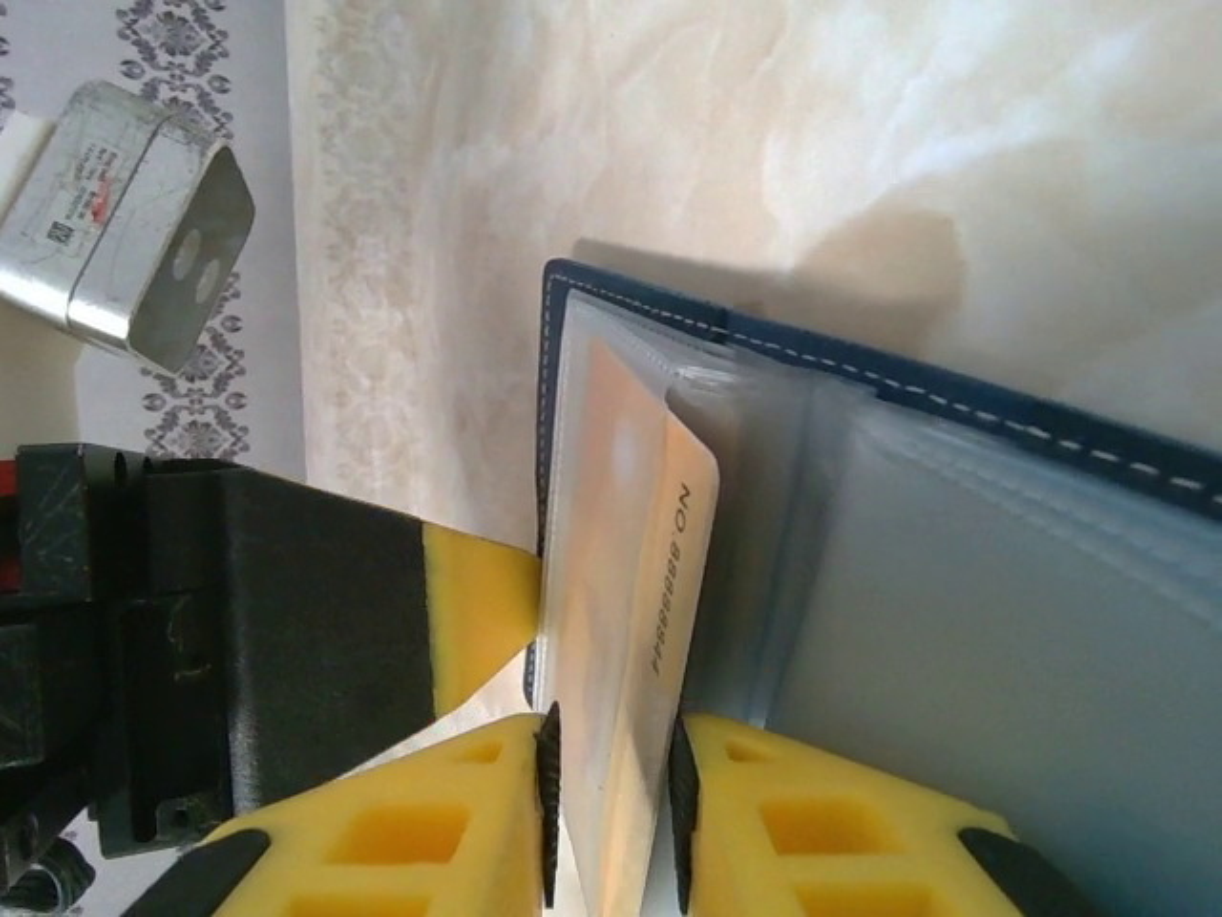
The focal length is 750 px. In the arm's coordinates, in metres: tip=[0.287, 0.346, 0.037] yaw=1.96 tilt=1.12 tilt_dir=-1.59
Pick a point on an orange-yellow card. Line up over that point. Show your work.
Orange-yellow card: at (621, 516)
Going straight down, the gripper lands at: (639, 745)
Gap right in the picture ≈ -0.011 m
Gap up in the picture ≈ 0.027 m
Picture right, in the arm's axes = (cos(yaw), sin(yaw)) = (cos(1.96), sin(1.96)) = (-0.379, 0.925)
Picture up, in the arm's axes = (-sin(yaw), cos(yaw)) = (-0.925, -0.379)
Move = gap right × picture right + gap up × picture up = -0.011 × (-0.379, 0.925) + 0.027 × (-0.925, -0.379) = (-0.021, -0.020) m
Goal = tip + move = (0.287, 0.346) + (-0.021, -0.020) = (0.266, 0.326) m
Distance to move = √((-0.021)² + (-0.020)²) = 0.029 m
Lined up before the move (within 0.02 m)? 0.029 ≥ 0.02, so no
